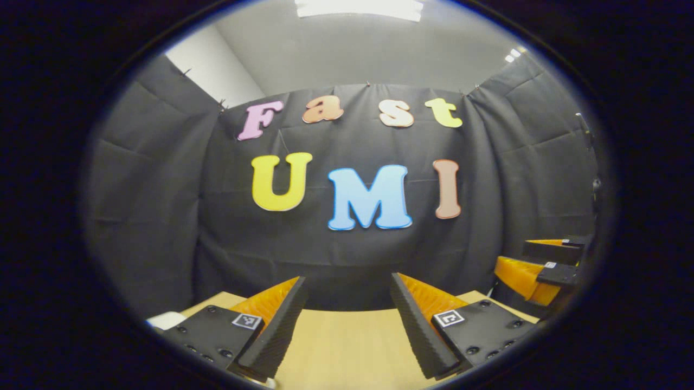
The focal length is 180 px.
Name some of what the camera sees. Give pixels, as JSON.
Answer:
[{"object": "black cloth wall", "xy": [347, 260]}, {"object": "wooden table", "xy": [347, 346]}]

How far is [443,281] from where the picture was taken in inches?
14.83

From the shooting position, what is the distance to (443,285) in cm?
37.2

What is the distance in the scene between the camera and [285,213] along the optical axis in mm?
513

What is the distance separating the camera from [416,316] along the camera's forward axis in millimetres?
63

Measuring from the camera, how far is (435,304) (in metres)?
0.07

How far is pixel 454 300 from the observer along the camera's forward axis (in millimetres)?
70
